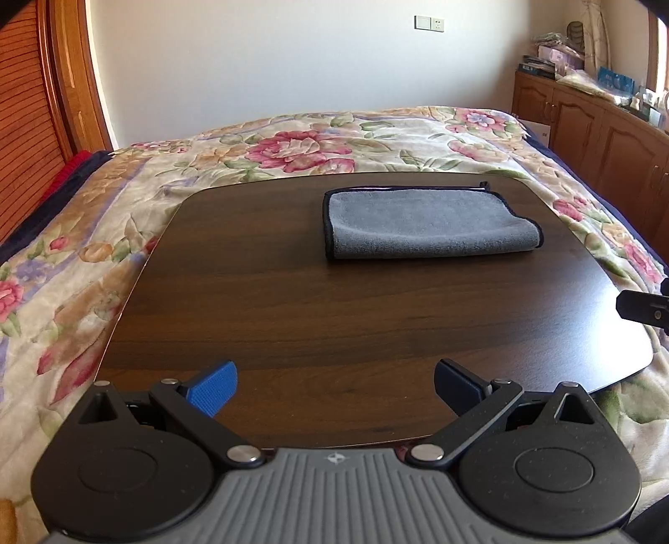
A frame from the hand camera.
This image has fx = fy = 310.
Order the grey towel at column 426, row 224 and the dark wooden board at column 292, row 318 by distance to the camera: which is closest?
The dark wooden board

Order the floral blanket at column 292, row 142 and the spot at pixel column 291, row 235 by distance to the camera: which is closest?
The spot at pixel column 291, row 235

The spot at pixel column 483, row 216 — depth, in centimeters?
42.2 cm

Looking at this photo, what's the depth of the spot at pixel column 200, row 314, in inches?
12.4 in

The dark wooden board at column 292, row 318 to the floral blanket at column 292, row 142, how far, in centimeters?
61.1 cm

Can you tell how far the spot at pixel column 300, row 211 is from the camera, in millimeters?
455 mm

